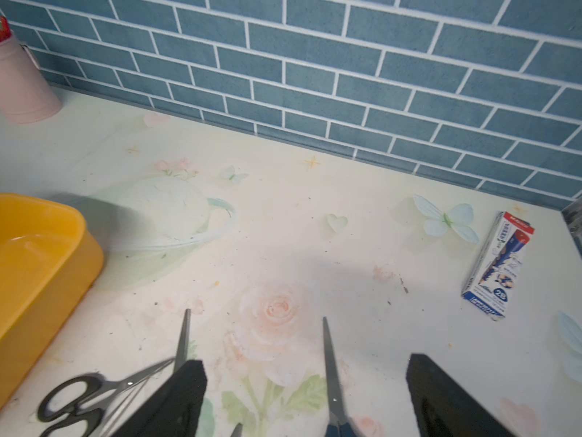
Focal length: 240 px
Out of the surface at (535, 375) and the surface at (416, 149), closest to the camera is the surface at (535, 375).
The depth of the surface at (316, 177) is 454 mm.
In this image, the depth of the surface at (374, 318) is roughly 308 mm.
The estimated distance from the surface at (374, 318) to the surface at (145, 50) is 611 mm.
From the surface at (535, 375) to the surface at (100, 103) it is 867 mm.
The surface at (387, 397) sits 258 mm from the camera.
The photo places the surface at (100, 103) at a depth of 560 mm.
